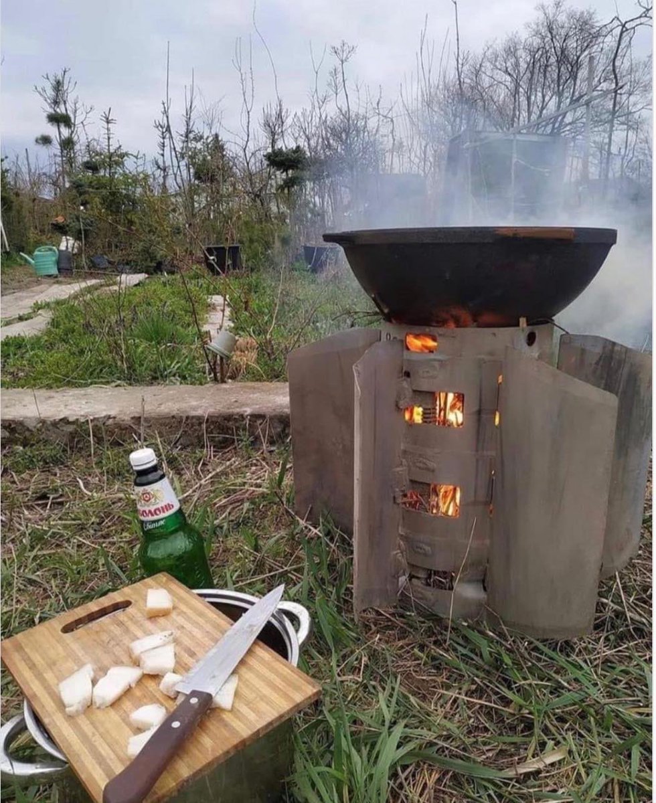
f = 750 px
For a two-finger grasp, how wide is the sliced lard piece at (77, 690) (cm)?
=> 3.0cm.
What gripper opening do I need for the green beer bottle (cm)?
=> 6.2cm.
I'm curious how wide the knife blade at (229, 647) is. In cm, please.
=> 2.7cm.
